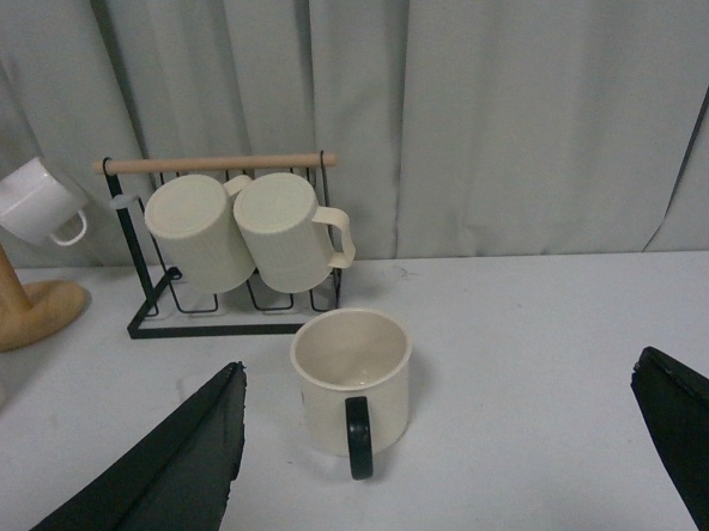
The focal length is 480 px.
What's the sideways correction so the jaws line up with the cup at (350, 354) (millimeters)? Positive means left.
+37

How far into the scene is the cup at (350, 354), counting from the camera (millimeters)?
434

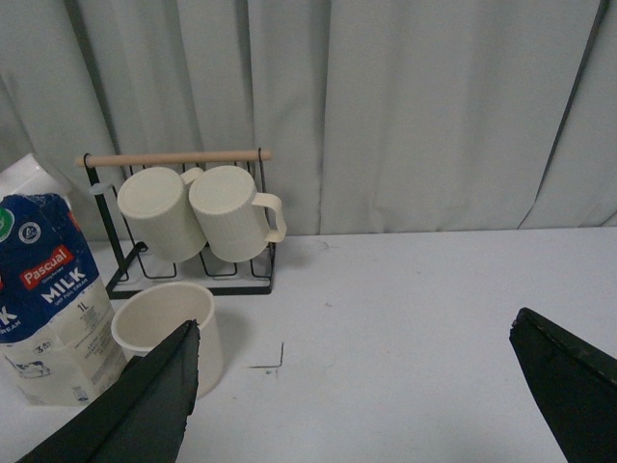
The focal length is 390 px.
What's the sideways correction so the jaws line up with the cup at (228, 204) (millimeters)? Positive means left.
+97

How far into the scene is the cup at (228, 204), counting from the camera (millimeters)?
419

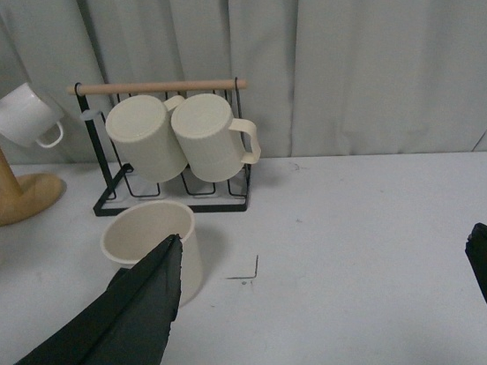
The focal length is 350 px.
What's the sideways correction so the jaws line up with the cup at (206, 127) (millimeters)? Count left as positive.
+100

How far into the scene is the cup at (206, 127), counting from the camera (millimeters)?
420

